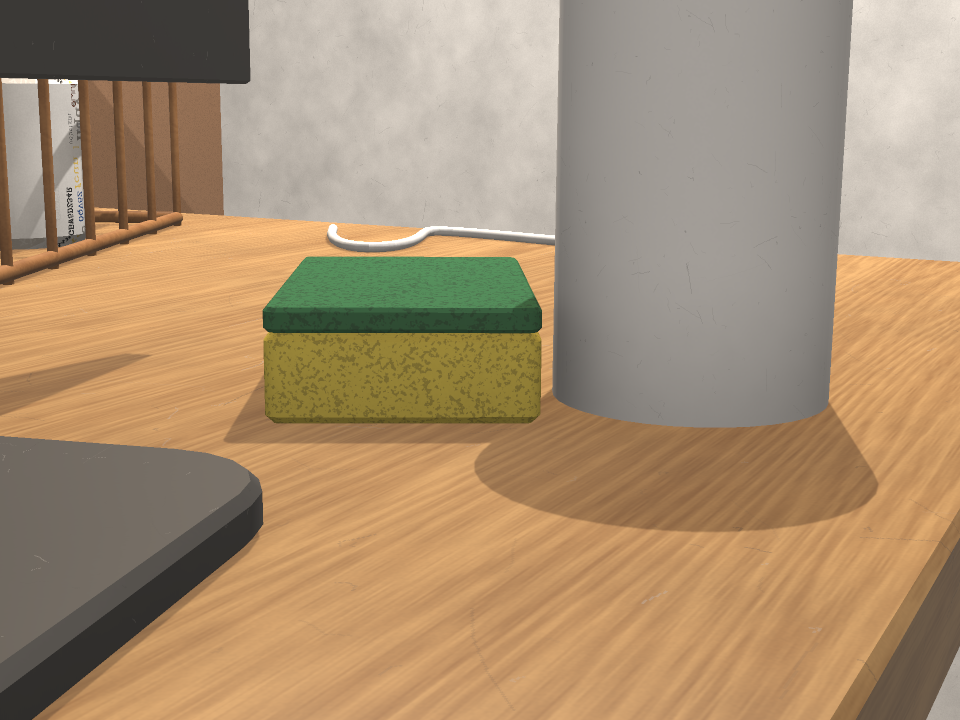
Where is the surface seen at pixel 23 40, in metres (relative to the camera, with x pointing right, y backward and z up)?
(-0.101, -0.292, 0.071)

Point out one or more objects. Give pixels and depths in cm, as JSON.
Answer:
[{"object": "mug", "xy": [698, 208], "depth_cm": 30.1}]

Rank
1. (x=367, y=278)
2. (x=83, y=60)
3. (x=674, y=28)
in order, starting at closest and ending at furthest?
1. (x=674, y=28)
2. (x=83, y=60)
3. (x=367, y=278)

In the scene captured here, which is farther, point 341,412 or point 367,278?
point 367,278

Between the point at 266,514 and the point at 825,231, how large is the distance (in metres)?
0.153

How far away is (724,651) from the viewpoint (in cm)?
18.6

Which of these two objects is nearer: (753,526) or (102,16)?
(753,526)

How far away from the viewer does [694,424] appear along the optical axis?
0.311 meters

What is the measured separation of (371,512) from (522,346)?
0.249 ft

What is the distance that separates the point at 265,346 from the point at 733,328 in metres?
0.109

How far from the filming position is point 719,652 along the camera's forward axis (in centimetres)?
18.5

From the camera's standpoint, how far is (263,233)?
0.737 meters

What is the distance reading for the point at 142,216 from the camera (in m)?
0.774

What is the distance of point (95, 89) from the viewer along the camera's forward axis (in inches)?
74.20

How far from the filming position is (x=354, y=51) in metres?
1.145

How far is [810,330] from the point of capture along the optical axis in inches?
12.46

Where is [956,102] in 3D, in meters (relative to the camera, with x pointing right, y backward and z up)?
(0.332, -0.918, 0.180)

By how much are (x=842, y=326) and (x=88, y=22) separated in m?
0.265
